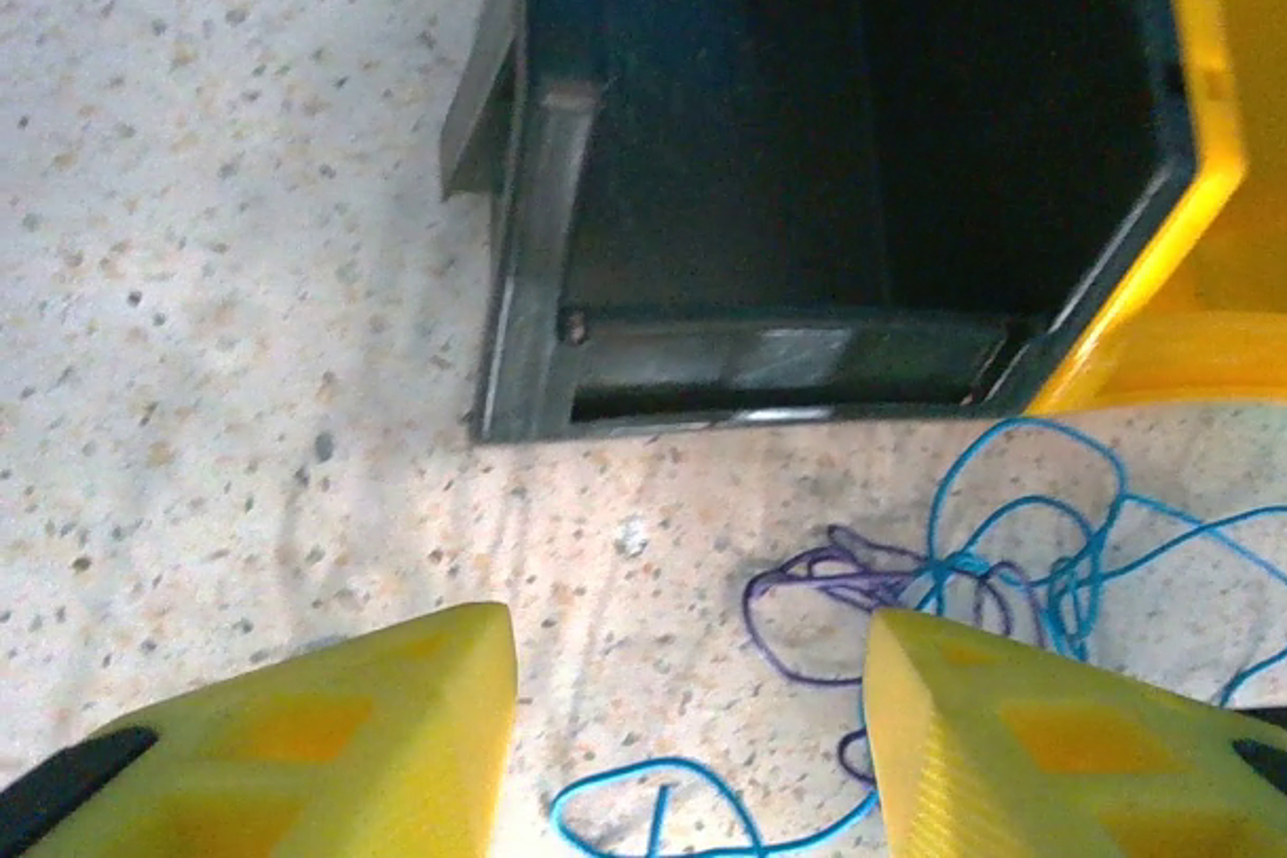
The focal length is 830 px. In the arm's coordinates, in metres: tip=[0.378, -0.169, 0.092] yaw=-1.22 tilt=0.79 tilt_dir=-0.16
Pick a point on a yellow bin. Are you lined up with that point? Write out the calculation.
Yellow bin: pixel (1269, 53)
Spot straight below the gripper: (517, 592)
Error right in the image ≈ 0.207 m
Error up in the image ≈ 0.148 m
Image right, in the arm's axes = (cos(yaw), sin(yaw)) = (cos(-1.22), sin(-1.22)) = (0.344, -0.939)
Image up, in the arm's axes = (-sin(yaw), cos(yaw)) = (0.939, 0.344)
Move = error right × image right + error up × image up = 0.207 × (0.344, -0.939) + 0.148 × (0.939, 0.344) = (0.210, -0.143) m
New position = tip + move = (0.378, -0.169) + (0.210, -0.143) = (0.588, -0.312) m
Length of the move = √(0.210² + (-0.143)²) = 0.254 m
Lined up (within 0.02 m)? 0.254 ≥ 0.02, so no
